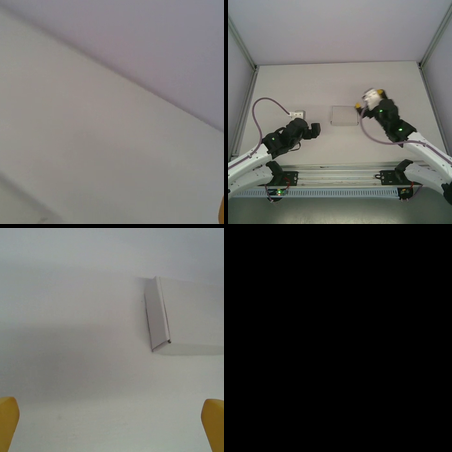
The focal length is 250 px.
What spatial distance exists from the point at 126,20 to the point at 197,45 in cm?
15.8

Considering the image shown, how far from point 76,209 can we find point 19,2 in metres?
0.532

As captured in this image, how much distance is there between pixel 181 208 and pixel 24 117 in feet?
0.958

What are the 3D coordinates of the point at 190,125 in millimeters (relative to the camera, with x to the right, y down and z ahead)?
(170, 29, 560)

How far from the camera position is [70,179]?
0.367 metres

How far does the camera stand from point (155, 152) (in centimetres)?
46.6

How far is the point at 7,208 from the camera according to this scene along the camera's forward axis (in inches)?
12.04

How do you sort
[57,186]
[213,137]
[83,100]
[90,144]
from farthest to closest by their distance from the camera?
[213,137], [83,100], [90,144], [57,186]

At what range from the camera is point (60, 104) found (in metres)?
0.460

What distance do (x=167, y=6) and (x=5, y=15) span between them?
378 mm

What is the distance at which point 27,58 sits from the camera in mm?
512

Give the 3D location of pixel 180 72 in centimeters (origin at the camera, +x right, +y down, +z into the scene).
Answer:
(15.1, -8.9, 57.0)

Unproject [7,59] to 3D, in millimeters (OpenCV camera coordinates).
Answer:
(-208, -104, 487)

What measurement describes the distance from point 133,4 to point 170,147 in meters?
0.298

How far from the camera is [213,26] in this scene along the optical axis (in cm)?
48.8

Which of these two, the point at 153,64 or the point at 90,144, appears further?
the point at 153,64

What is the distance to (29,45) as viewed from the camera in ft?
1.776

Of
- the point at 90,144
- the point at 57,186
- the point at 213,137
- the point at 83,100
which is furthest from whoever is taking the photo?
the point at 213,137

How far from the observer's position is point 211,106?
0.591 m

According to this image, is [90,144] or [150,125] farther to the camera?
[150,125]

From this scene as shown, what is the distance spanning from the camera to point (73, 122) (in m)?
0.442

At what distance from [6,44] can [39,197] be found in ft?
1.116

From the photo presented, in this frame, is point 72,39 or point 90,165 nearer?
point 90,165
